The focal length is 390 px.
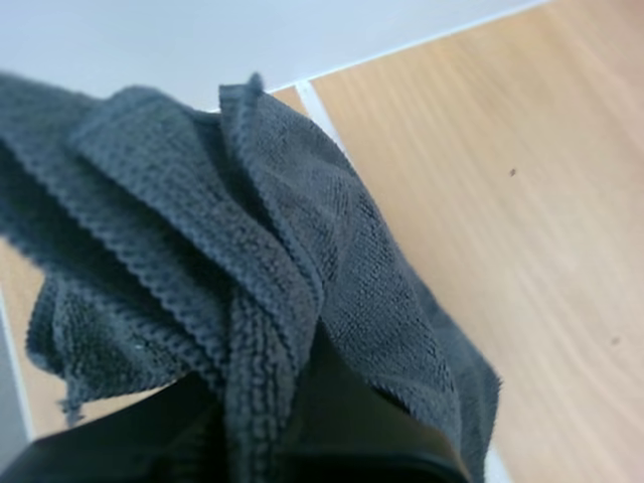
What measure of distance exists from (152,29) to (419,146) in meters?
0.170

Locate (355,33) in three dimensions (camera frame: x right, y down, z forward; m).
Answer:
(0.018, -0.138, 0.259)

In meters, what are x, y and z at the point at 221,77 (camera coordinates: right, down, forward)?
(-0.069, -0.105, 0.251)

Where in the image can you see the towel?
(302, 252)

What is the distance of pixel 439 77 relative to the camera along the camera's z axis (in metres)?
0.280

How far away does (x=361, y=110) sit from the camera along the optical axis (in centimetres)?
26.8

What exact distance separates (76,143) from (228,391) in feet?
0.198

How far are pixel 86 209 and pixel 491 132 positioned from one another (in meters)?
0.261

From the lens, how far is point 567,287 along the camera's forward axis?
0.810ft

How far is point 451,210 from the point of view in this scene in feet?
0.834

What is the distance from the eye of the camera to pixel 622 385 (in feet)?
0.765

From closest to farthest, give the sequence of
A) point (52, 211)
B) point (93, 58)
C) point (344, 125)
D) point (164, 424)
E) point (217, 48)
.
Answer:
point (164, 424), point (52, 211), point (93, 58), point (217, 48), point (344, 125)

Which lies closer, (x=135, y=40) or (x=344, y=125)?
(x=135, y=40)

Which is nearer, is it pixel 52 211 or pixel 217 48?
pixel 52 211

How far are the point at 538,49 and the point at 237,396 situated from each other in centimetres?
33.2

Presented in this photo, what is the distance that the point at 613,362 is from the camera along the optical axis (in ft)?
0.775

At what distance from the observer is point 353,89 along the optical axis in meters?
0.272

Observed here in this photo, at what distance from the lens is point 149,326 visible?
0.087 metres
